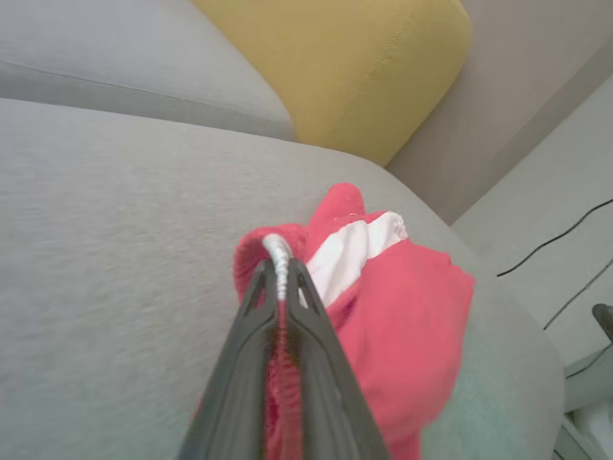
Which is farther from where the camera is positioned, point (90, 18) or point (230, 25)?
point (230, 25)

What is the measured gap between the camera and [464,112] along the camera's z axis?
0.778 metres

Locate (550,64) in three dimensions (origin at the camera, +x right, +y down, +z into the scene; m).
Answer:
(0.502, -0.340, 0.675)

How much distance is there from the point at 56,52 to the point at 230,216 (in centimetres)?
35.5

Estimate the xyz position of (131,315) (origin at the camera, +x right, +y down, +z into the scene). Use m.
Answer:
(-0.091, 0.044, 0.152)

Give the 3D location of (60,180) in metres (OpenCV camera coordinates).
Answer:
(-0.161, -0.033, 0.190)

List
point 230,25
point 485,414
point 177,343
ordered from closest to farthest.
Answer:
1. point 177,343
2. point 485,414
3. point 230,25

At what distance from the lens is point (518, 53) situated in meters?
0.706

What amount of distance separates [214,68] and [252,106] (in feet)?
0.318

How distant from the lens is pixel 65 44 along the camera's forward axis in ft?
1.266

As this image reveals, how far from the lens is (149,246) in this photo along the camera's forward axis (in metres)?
0.189

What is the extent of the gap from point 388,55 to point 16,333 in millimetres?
692

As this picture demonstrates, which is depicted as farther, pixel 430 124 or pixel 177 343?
pixel 430 124

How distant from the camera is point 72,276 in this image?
149mm

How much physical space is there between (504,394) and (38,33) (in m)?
0.669

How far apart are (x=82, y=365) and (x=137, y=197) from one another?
0.125 m

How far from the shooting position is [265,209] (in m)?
0.293

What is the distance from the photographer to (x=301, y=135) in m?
0.698

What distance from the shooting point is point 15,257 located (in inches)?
5.51

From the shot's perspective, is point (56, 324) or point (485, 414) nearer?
point (56, 324)

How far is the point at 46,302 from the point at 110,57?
436mm

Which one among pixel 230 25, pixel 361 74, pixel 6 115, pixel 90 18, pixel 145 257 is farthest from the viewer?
pixel 230 25

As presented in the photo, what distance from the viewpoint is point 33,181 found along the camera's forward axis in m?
0.178
